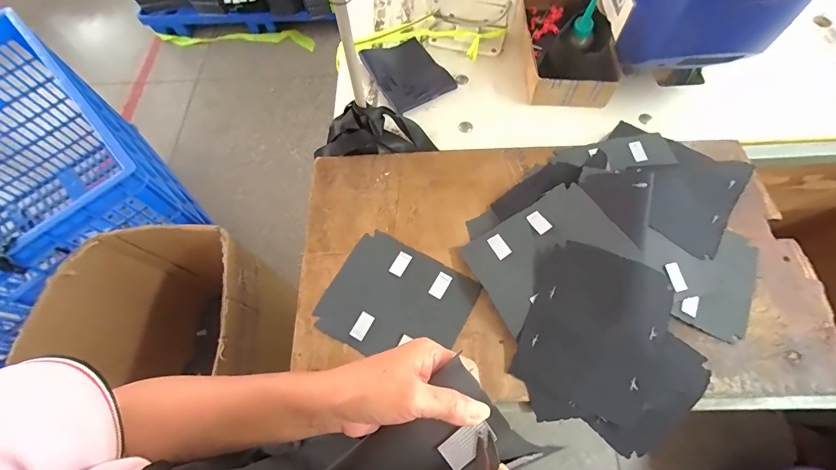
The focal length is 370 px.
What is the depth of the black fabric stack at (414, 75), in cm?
70.3
